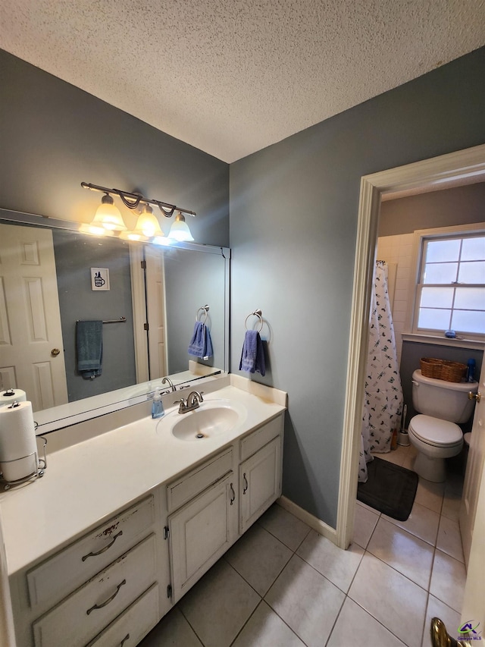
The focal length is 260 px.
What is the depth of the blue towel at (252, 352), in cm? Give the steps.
Edge pixels: (256, 330), (249, 373)
Real size ≈ 29.7 cm
Size in the image = √((256 - 249)² + (373 - 330)²) = 44 px
Depth = focal length · real size / size in the image = 260 · 29.7 / 44 = 175.5 cm
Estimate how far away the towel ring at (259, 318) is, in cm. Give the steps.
Edge pixels: (258, 309), (258, 332)
Real size ≈ 16.1 cm
Size in the image = 332 - 309 = 23 px
Depth = focal length · real size / size in the image = 260 · 16.1 / 23 = 182.0 cm
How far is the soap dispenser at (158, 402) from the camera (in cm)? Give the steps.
Edge pixels: (156, 389), (158, 418)
Real size ≈ 16.8 cm
Size in the image = √((158 - 156)² + (418 - 389)²) = 29 px
Depth = focal length · real size / size in the image = 260 · 16.8 / 29 = 150.6 cm
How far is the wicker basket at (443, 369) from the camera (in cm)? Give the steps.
Edge pixels: (420, 366), (466, 374)
Real size ≈ 40.0 cm
Size in the image = √((466 - 420)² + (374 - 366)²) = 47 px
Depth = focal length · real size / size in the image = 260 · 40.0 / 47 = 221.3 cm
